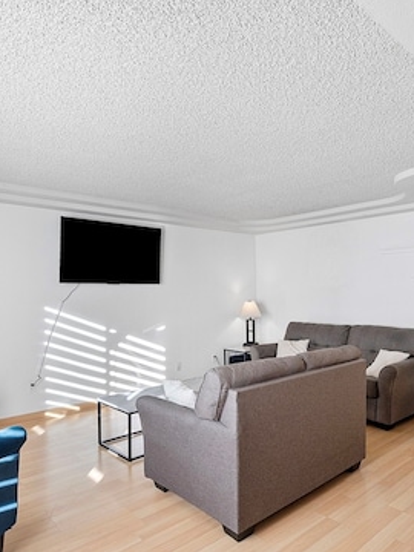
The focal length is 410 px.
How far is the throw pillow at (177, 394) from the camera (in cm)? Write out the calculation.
Edge pixels: (162, 386), (196, 399)
True size ≈ 23.7 cm
Apparent size = √((196 − 162)² + (399 − 386)²) = 36 px
Distance = focal length × true size / apparent size = 410 × 23.7 / 36 = 269.9 cm
